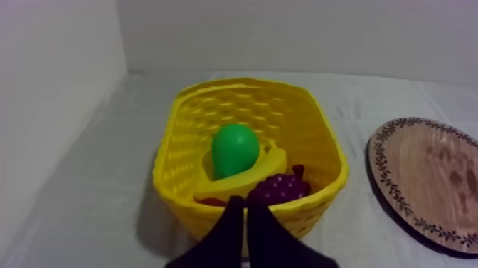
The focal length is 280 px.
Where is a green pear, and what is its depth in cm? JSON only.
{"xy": [235, 150], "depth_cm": 34.5}
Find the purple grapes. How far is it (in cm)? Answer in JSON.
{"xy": [279, 189], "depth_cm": 29.0}
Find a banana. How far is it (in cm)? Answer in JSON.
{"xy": [274, 162], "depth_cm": 35.0}
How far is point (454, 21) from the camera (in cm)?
53.6
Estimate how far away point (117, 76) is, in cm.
65.1
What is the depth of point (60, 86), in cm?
42.9
